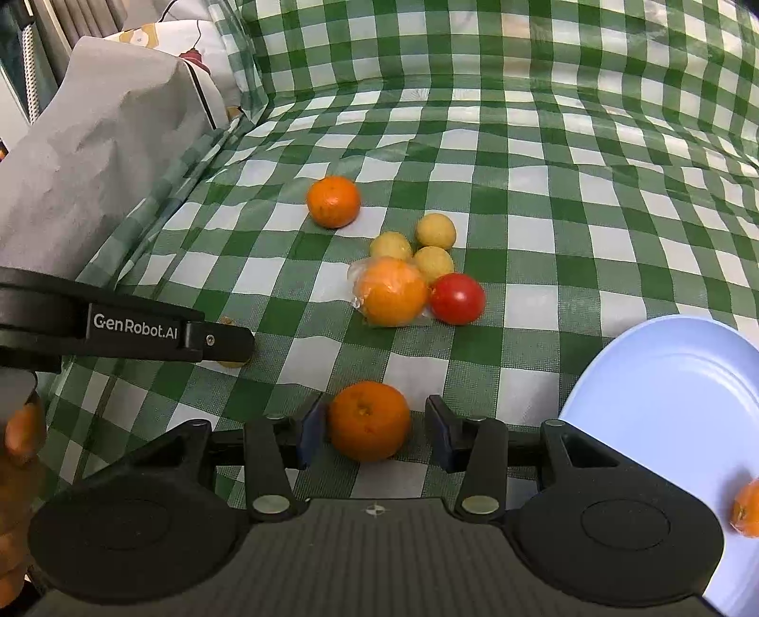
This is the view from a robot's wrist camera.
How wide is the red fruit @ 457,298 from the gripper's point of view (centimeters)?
That'd be about 3.1 centimeters.
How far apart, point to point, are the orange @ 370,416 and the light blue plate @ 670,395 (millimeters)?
Around 165 millimeters.
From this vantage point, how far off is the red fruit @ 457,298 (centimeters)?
Depth: 18.9 centimeters.
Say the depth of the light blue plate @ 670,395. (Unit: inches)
Roughly 5.6 inches from the viewpoint.
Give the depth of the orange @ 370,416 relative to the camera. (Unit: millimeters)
It's about 129 millimeters away.
